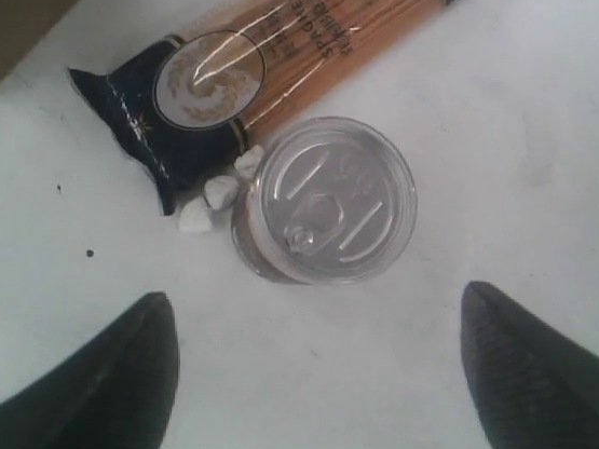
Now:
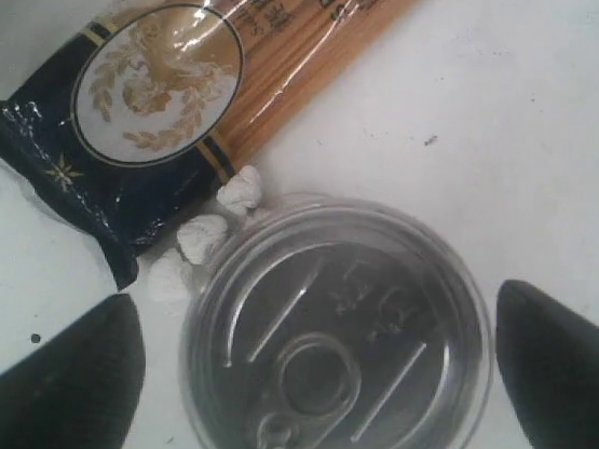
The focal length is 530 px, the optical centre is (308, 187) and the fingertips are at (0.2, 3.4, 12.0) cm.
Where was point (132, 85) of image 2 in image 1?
[193, 77]
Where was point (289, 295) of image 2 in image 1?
[310, 168]
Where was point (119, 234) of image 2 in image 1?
[169, 174]
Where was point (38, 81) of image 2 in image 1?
[135, 63]
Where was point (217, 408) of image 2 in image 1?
[271, 220]
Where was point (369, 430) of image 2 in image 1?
[349, 244]
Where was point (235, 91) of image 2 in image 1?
[258, 91]
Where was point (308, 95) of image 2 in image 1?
[302, 104]
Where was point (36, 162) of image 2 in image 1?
[123, 117]
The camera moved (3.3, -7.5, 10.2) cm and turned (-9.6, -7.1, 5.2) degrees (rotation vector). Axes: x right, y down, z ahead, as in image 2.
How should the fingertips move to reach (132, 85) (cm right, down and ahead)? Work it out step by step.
In image 1: (193, 77)
Lens distortion: small
Without the rotation = (193, 77) rotated by (9.6, 7.1, -5.2) degrees = (243, -8)
Parallax in x = 243 - 132 = 111 px
Pixels from centre = 243 - 308 = -65 px
Depth = (focal length · move right - pixels from centre · move ahead) / parallax = (530 · 3.3 - (-65) · 10.2) / 111 = (1749 - (-663)) / 111 = 2412 / 111 = 21.7 cm
Right of the camera = (x - centre x) · depth / focal length = (132 - 308) · 21.7 / 530 = -7.2 cm
Down from the camera = (y - centre y) · depth / focal length = (85 - 187) · 21.7 / 530 = -4.2 cm
Offset = (right, down, depth) - fingertips = (-7.2, -4.2, 21.7) - (0.2, 3.4, 12.0) = (-7.4, -7.6, 9.7) cm
Between the fingers? no
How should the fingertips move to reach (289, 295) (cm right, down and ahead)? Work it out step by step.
In image 1: (310, 168)
Lens distortion: small
Without the rotation = (310, 168) rotated by (9.6, 7.1, -5.2) degrees = (371, 74)
Parallax in y = 74 - 295 = -221 px
Pixels from centre = 74 - 187 = -113 px
Depth = (focal length · move down - pixels from centre · move ahead) / parallax = (530 · (-7.5) - (-113) · 10.2) / (-221) = (-3975 - (-1152.6)) / (-221) = -2822.4 / (-221) = 12.8 cm
Right of the camera = (x - centre x) · depth / focal length = (289 - 308) · 12.8 / 530 = -0.5 cm
Down from the camera = (y - centre y) · depth / focal length = (295 - 187) · 12.8 / 530 = 2.6 cm
Offset = (right, down, depth) - fingertips = (-0.5, 2.6, 12.8) - (0.2, 3.4, 12.0) = (-0.7, -0.8, 0.8) cm
Between the fingers? maybe
